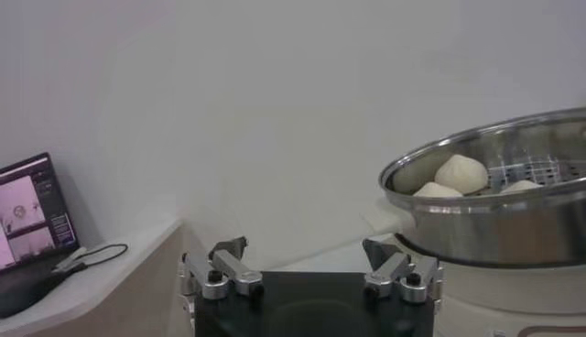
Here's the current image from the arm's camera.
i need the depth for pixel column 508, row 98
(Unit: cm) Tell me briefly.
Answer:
66.2 cm or so.
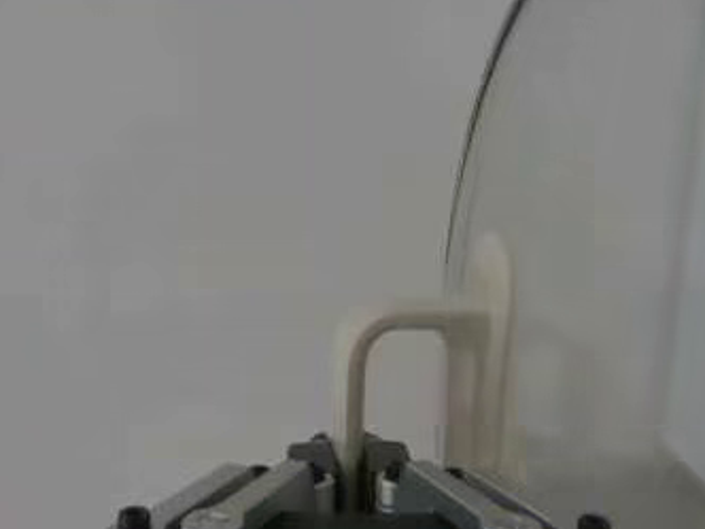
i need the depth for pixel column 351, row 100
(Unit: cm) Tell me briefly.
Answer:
56.7 cm or so.
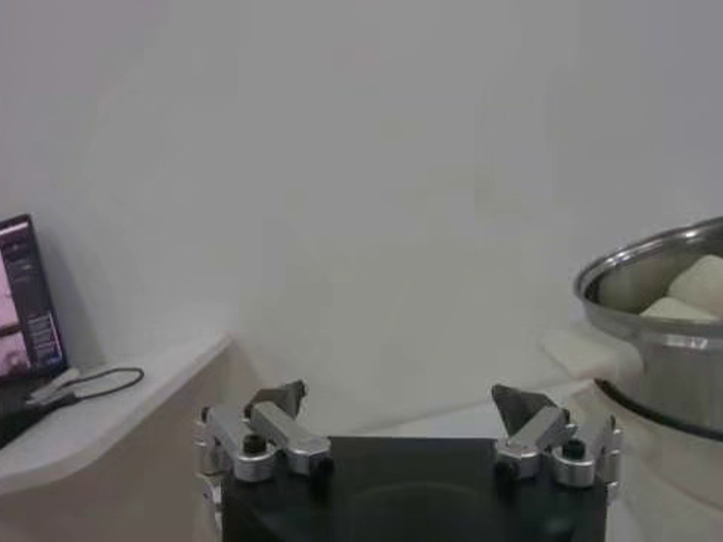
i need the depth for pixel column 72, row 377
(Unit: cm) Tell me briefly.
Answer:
67.7 cm or so.
